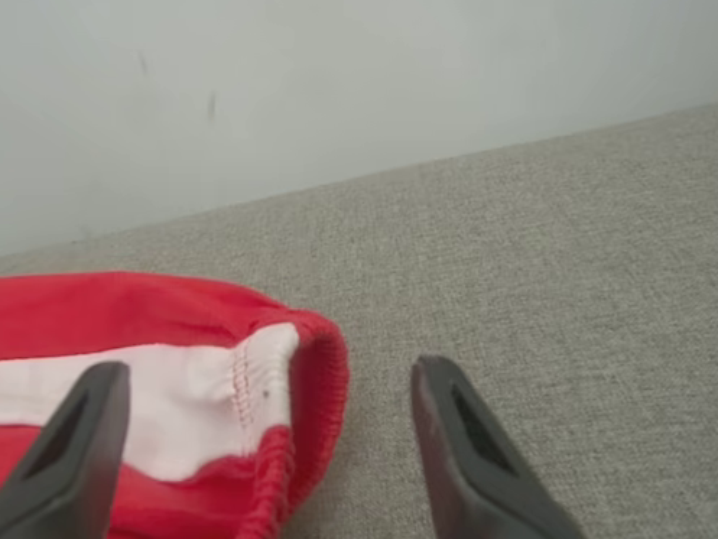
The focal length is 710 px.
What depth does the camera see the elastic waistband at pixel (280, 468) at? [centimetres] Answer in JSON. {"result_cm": 11.8}
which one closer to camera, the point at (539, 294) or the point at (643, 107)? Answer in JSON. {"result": "point at (539, 294)"}
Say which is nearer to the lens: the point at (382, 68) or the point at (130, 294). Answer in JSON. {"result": "point at (130, 294)"}
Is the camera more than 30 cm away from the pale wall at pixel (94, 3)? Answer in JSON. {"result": true}
